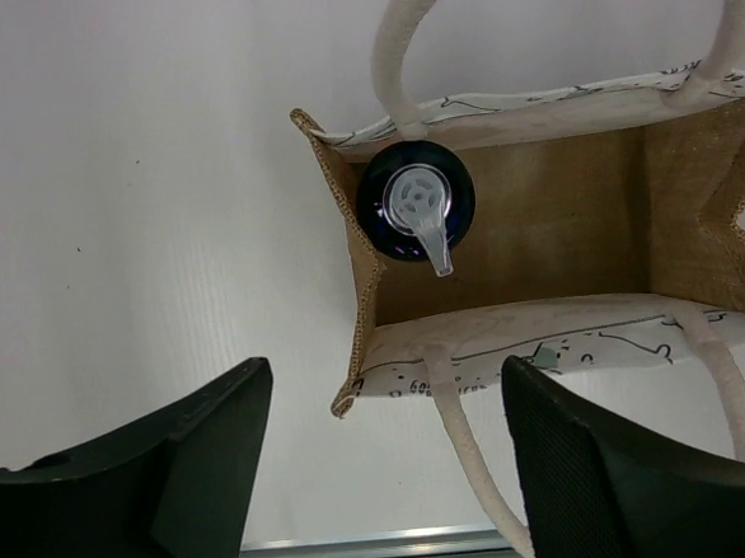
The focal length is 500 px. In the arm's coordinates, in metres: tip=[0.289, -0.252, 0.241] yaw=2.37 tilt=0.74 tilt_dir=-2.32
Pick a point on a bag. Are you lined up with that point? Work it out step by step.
Bag: pixel (614, 184)
Where the gripper would land if it went straight down: (392, 293)
Error right in the picture ≈ 0.155 m
Error up in the picture ≈ 0.076 m
Picture right, in the arm's axes = (cos(yaw), sin(yaw)) = (cos(2.37), sin(2.37)) = (-0.717, 0.697)
Picture up, in the arm's axes = (-sin(yaw), cos(yaw)) = (-0.697, -0.717)
Move = error right · picture right + error up · picture up = 0.155 · (-0.717, 0.697) + 0.076 · (-0.697, -0.717) = (-0.164, 0.054) m
Target = tip + move = (0.289, -0.252) + (-0.164, 0.054) = (0.125, -0.198) m
Distance to move = √((-0.164)² + 0.054²) = 0.173 m
Lined up (within 0.02 m)? 0.173 ≥ 0.02, so no
